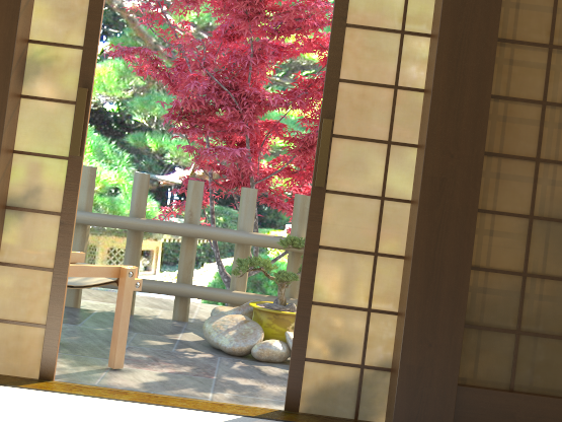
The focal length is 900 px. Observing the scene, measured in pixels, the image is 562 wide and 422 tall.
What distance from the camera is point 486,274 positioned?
3943 millimetres

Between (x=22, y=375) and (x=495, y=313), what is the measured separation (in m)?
2.09

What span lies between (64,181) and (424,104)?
5.37 ft

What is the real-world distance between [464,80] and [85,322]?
3332mm

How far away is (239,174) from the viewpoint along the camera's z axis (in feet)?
23.3

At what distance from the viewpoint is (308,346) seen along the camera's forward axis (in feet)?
13.3

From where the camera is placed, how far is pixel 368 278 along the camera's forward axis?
13.3 feet

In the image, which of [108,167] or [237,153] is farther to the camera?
[108,167]

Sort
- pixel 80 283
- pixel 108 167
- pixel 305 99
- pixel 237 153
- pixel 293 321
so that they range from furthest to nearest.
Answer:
pixel 108 167
pixel 305 99
pixel 237 153
pixel 293 321
pixel 80 283

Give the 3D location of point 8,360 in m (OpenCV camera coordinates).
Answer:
(-1.21, 0.66, 4.02)

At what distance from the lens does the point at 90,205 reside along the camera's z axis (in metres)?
6.58

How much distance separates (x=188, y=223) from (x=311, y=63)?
416 cm

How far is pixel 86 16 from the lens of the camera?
13.0 feet

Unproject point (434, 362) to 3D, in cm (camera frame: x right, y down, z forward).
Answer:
(65, 63, 386)

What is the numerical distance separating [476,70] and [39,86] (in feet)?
6.30

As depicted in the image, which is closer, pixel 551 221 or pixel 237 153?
pixel 551 221

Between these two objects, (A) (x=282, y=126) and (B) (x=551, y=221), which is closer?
(B) (x=551, y=221)

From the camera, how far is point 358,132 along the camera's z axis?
4016 mm

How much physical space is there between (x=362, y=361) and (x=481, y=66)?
54.8 inches

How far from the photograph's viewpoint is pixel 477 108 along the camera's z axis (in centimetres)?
382

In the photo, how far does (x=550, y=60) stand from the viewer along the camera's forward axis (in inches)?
154

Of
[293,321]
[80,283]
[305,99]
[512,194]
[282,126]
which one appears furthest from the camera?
[282,126]

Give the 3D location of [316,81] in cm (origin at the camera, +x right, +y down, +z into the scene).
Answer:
(29, -106, 734)
